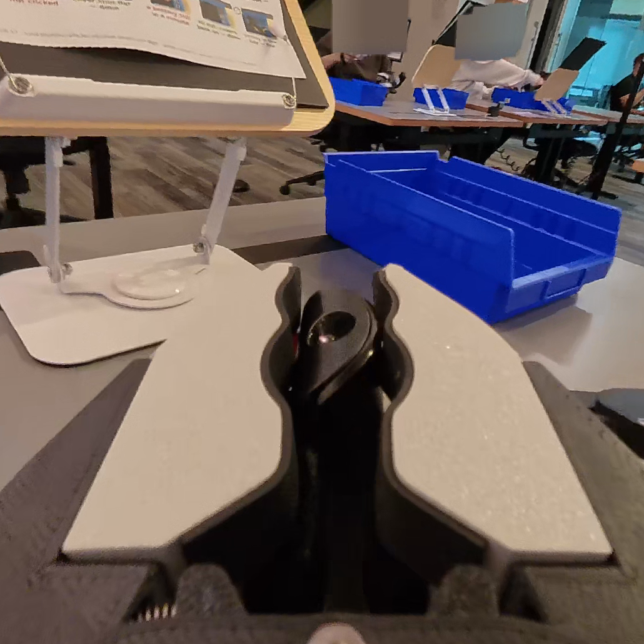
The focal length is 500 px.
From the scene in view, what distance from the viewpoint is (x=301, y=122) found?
43.4 centimetres

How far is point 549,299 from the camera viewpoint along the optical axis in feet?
1.760

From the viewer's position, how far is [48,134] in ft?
1.053

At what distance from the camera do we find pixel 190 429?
0.262ft

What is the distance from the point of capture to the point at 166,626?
5.3 centimetres

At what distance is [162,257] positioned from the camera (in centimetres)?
53.0

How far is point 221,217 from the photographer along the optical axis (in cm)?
48.3

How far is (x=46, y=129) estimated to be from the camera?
31.5cm
